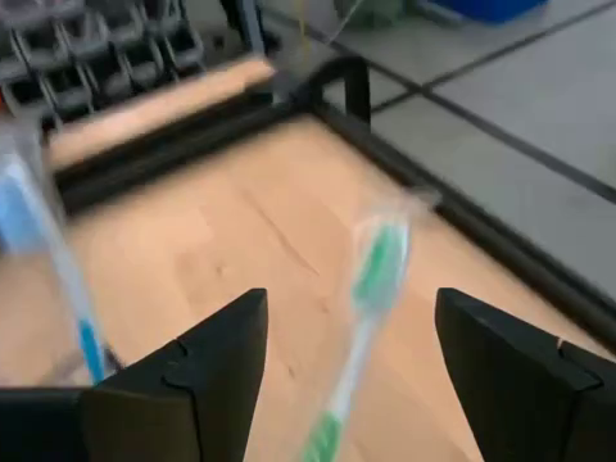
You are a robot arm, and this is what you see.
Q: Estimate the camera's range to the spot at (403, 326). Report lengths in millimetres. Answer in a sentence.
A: From the viewpoint of this photo, the spot at (403, 326) is 271 mm away.
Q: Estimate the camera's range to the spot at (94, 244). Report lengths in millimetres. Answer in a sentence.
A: From the viewpoint of this photo, the spot at (94, 244) is 360 mm away.
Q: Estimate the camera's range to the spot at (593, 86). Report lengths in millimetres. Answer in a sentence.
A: From the viewpoint of this photo, the spot at (593, 86) is 1876 mm away.
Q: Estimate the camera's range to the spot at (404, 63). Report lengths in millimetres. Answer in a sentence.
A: From the viewpoint of this photo, the spot at (404, 63) is 2239 mm away.
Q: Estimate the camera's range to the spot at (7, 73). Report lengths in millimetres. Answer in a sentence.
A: From the viewpoint of this photo, the spot at (7, 73) is 1586 mm away.
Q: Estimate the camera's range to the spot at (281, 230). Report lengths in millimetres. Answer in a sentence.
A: From the viewpoint of this photo, the spot at (281, 230) is 344 mm away.
